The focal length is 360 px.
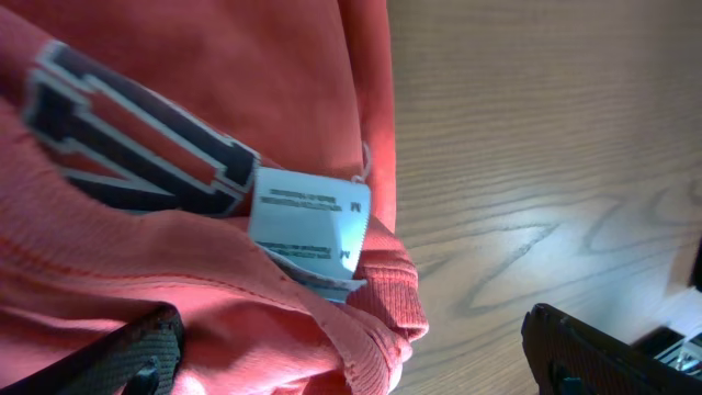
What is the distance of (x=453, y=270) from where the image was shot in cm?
23.7

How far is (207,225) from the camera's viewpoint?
0.085 m

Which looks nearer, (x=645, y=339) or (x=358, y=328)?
(x=358, y=328)

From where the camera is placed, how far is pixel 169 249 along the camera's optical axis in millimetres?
80

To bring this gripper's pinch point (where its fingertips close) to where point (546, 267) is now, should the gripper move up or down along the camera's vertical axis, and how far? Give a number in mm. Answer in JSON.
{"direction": "down", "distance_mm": 22}

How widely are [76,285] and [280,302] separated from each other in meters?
0.044

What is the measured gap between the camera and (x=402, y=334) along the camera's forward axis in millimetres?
106

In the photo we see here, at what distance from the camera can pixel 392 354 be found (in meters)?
0.098

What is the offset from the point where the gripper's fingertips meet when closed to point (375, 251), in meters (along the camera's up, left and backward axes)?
(0.018, -0.008, -0.011)

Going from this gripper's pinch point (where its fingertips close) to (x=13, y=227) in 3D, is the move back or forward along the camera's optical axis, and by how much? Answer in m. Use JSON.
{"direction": "back", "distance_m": 0.026}

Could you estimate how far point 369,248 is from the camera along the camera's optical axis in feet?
0.344

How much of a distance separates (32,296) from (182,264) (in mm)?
31

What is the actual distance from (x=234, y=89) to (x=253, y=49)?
0.58 inches

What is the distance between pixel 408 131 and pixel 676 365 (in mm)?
512

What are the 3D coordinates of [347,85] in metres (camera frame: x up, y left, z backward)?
(0.041, 0.002, -0.128)

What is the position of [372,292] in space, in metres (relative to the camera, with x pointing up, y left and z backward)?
(-0.027, -0.005, -0.103)

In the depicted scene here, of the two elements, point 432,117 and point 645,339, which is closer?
point 432,117

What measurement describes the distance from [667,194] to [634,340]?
0.623ft

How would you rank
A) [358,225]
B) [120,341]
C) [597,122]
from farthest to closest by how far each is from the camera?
1. [597,122]
2. [358,225]
3. [120,341]

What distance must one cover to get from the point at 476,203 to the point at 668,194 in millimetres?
261

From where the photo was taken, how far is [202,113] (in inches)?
4.05

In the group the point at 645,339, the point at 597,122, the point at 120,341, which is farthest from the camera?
the point at 645,339

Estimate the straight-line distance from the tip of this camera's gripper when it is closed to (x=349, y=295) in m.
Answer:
0.008

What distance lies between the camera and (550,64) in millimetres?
222

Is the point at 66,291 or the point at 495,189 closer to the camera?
the point at 66,291

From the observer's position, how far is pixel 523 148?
23.3cm

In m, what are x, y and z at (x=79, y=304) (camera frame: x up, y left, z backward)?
(-0.024, 0.062, -0.079)
